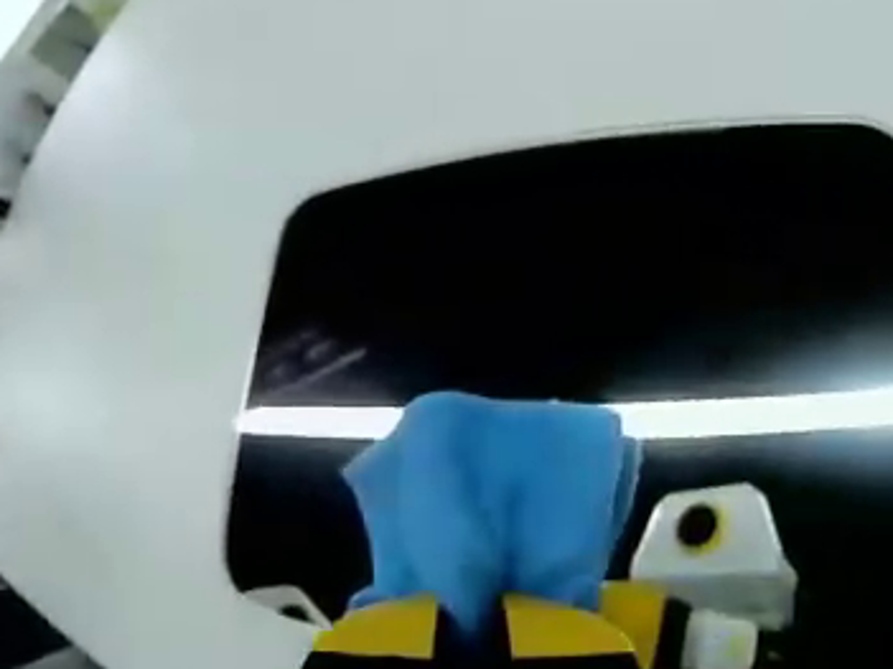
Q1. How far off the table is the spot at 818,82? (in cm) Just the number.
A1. 0

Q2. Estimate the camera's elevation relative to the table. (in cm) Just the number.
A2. 14

